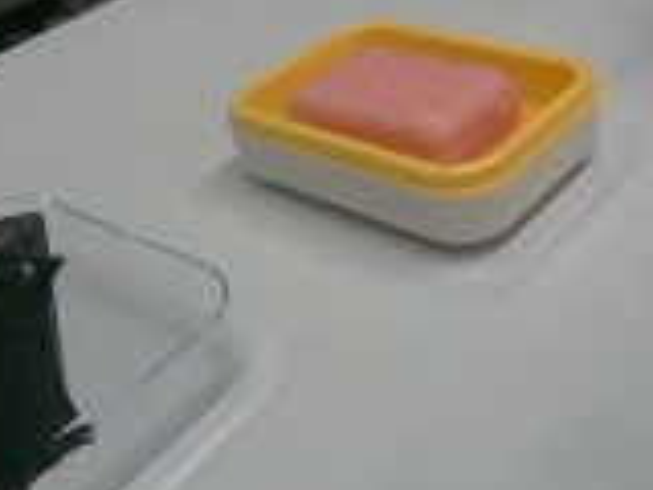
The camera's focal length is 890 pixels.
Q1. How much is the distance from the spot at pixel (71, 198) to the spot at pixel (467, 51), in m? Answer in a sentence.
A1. They're about 0.180 m apart.

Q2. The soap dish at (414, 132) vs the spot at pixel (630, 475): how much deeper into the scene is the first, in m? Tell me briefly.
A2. 0.083 m, approximately.

